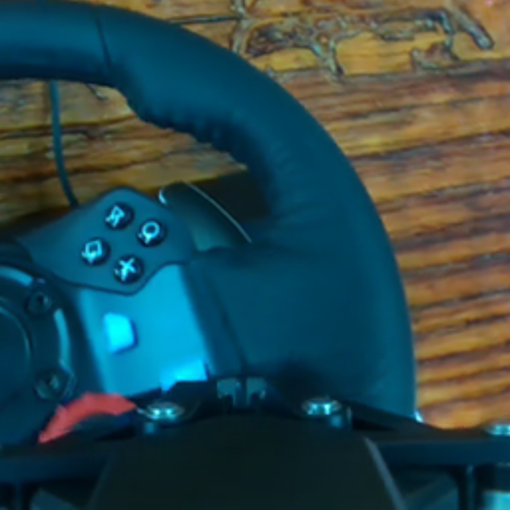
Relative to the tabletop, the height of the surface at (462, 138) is 0.0 in.
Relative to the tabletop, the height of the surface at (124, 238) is 5.6 in.
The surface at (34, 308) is 6.1 in above the tabletop.
